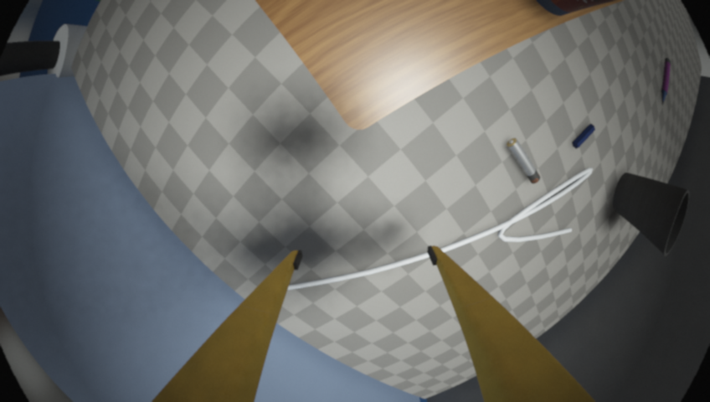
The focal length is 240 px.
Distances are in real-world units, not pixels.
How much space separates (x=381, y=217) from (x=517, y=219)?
0.402 ft

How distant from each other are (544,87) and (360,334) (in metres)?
0.300

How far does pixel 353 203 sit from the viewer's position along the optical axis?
0.177m

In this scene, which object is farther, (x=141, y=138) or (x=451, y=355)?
(x=451, y=355)

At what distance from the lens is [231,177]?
0.556 feet

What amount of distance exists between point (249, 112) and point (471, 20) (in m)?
0.178

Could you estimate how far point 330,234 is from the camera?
18.6 centimetres

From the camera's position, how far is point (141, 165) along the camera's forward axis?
0.164 m

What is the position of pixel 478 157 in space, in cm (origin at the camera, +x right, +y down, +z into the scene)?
(9.4, -3.3, 16.2)

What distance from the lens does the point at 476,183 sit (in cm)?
17.0

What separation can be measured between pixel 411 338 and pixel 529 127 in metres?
0.246

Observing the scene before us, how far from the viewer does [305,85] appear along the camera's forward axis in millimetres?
146

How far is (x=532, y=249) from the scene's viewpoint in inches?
7.62

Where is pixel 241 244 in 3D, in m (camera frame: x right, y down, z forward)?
(-0.100, 0.039, 0.192)

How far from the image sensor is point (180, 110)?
0.148 meters

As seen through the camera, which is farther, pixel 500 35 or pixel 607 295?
pixel 607 295

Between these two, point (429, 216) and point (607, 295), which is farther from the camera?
point (607, 295)
